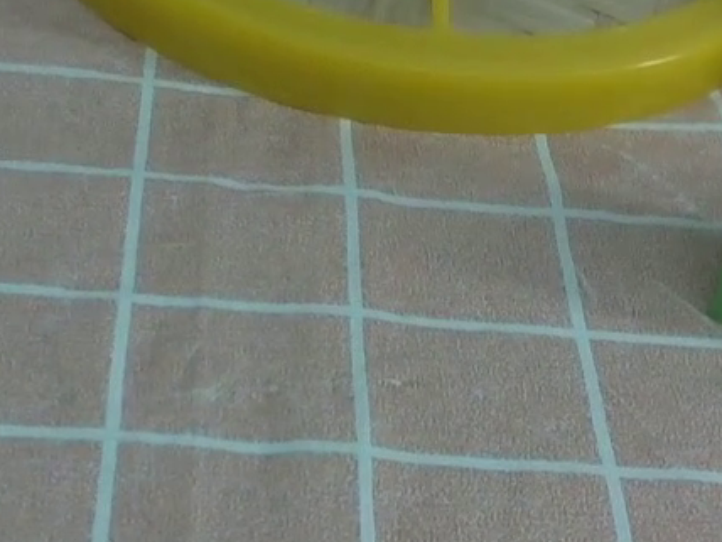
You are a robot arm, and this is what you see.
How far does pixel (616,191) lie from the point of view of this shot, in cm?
about 36.7 cm

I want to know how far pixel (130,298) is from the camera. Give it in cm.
about 31.2 cm

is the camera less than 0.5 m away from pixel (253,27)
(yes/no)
yes

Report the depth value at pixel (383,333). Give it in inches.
about 12.4 in

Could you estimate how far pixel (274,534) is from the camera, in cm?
about 27.0 cm

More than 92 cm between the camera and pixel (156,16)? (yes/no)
no

